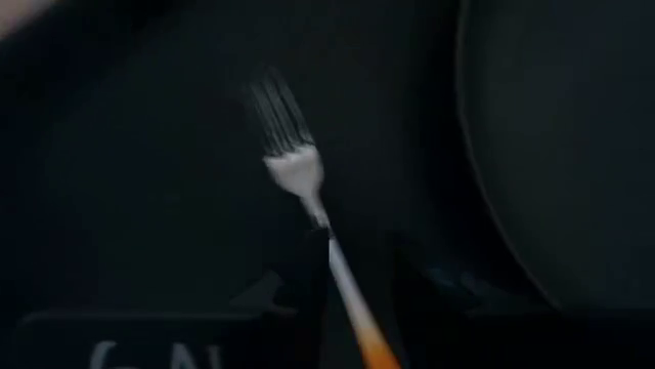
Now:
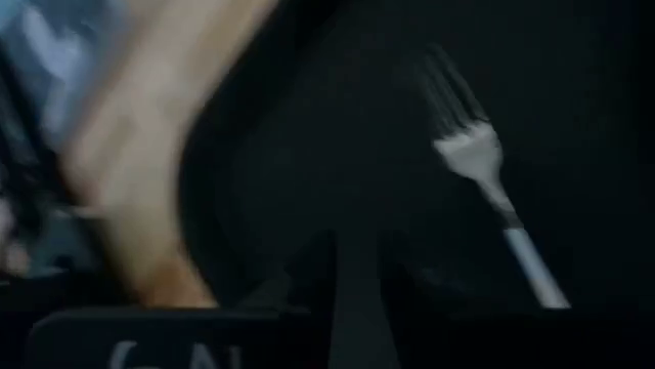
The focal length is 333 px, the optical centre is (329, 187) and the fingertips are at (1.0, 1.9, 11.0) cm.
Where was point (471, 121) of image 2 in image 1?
[299, 143]
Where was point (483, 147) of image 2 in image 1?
[307, 166]
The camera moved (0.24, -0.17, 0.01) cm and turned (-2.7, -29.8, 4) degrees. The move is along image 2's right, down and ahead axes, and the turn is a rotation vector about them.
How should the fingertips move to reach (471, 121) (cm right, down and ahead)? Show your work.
Match in image 1: (299, 143)
Lens distortion: small
With the camera's turn undone = (299, 143) rotated by (2.7, 29.8, -4) degrees = (478, 118)
Shift in x = 478 − 471 = 7 px, too small to triangulate
Estimated depth ≈ 14.7 cm
Right of the camera = (x − centre x) × depth / focal length = (471 − 329) × 14.7 / 333 = 6.3 cm
Down from the camera = (y − centre y) × depth / focal length = (121 − 187) × 14.7 / 333 = -2.9 cm
From the fingertips = (right, down, depth) − fingertips = (6.3, -2.9, 14.7) − (1.0, 1.9, 11.0) = (5.3, -4.8, 3.7) cm
Between the fingers? no
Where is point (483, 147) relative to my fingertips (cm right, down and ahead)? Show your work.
Match in image 1: (307, 166)
Lens distortion: small
With the camera's turn undone = (307, 166) rotated by (2.7, 29.8, -4) degrees = (489, 142)
Shift in x = 489 − 483 = 6 px, too small to triangulate
Estimated depth ≈ 14.4 cm
Right of the camera = (x − centre x) × depth / focal length = (483 − 329) × 14.4 / 333 = 6.7 cm
Down from the camera = (y − centre y) × depth / focal length = (147 − 187) × 14.4 / 333 = -1.7 cm
From the fingertips = (right, down, depth) − fingertips = (6.7, -1.7, 14.4) − (1.0, 1.9, 11.0) = (5.7, -3.6, 3.4) cm
Between the fingers? no
